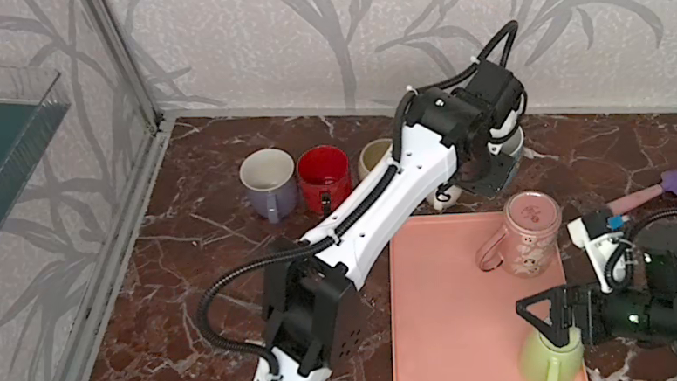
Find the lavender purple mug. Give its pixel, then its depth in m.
(268, 174), 1.061 m
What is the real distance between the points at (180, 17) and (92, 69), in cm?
16.9
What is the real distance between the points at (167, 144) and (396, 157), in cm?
72.1
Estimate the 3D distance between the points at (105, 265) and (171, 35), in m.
0.413
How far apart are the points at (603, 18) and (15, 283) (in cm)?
100.5
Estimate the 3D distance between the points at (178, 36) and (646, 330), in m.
0.914
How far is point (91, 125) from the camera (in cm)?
109.0
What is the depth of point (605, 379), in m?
0.911
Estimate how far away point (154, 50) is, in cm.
116.0
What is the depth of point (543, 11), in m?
1.120
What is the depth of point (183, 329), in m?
0.960
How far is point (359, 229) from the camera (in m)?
0.612
